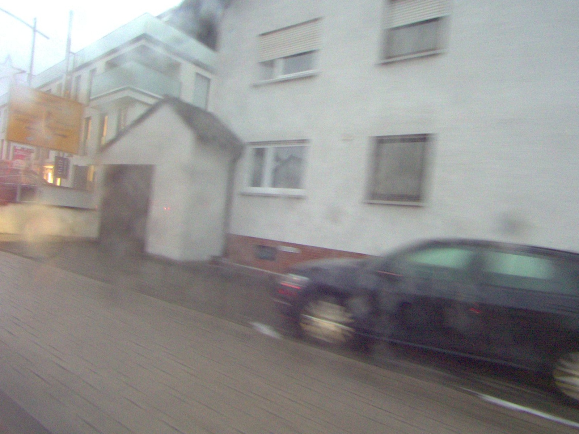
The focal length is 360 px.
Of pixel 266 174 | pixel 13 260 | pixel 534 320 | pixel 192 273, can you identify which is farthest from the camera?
pixel 266 174

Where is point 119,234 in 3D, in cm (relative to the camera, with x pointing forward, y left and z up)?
(1030, 489, -49)

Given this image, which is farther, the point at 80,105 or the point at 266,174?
the point at 80,105

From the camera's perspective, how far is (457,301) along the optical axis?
11.9 ft

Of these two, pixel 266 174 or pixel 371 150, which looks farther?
pixel 266 174

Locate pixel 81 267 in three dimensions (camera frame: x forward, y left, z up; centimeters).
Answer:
(694, 404, -94)

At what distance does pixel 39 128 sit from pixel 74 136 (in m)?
0.88

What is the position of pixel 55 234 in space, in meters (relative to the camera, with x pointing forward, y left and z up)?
(9.87, 6.43, -0.46)

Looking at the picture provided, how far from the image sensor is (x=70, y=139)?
1052 centimetres

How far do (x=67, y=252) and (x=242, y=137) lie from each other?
5004 mm

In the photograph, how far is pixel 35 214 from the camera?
9.45 metres

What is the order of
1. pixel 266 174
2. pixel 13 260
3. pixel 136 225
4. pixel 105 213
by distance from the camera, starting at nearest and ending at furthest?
pixel 13 260 < pixel 266 174 < pixel 136 225 < pixel 105 213

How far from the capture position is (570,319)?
3.27 m

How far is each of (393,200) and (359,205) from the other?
27.1 inches

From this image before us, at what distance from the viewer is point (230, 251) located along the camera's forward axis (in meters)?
9.51

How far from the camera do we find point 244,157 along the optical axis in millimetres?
9526

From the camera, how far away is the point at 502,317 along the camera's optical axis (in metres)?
3.46

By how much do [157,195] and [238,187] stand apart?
82.3 inches

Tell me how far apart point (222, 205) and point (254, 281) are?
237 cm

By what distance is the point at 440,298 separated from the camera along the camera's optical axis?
365 cm

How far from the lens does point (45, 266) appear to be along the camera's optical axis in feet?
21.8

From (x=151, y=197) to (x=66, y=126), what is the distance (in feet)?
12.1

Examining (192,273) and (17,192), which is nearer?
(192,273)
